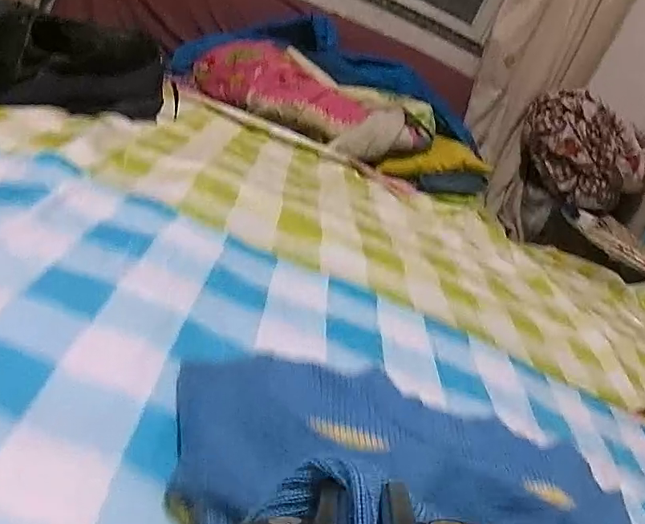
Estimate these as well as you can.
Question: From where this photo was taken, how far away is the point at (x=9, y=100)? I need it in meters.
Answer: 0.7

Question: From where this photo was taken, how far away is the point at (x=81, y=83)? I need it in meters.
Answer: 0.8

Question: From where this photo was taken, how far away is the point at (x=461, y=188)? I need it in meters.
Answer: 1.8

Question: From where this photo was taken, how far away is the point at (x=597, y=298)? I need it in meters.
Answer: 1.2

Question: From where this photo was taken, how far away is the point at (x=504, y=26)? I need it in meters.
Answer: 2.0

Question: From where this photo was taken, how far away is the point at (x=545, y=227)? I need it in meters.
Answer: 2.0

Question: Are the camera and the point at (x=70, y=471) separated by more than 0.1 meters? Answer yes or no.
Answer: Yes

